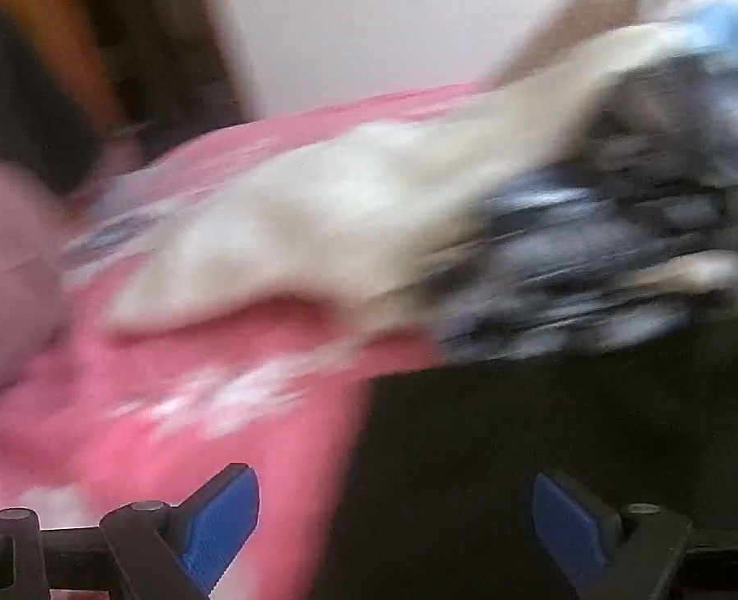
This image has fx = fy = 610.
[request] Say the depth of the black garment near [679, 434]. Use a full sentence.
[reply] Seen from the camera, the black garment near [679, 434] lies at a depth of 21.1 cm.
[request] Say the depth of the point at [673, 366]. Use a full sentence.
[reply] Seen from the camera, the point at [673, 366] lies at a depth of 24.0 cm.
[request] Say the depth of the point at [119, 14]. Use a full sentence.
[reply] Seen from the camera, the point at [119, 14] lies at a depth of 227.6 cm.
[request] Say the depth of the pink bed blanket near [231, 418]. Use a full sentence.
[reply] Seen from the camera, the pink bed blanket near [231, 418] lies at a depth of 31.0 cm.
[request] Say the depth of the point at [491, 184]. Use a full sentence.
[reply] Seen from the camera, the point at [491, 184] lies at a depth of 31.8 cm.
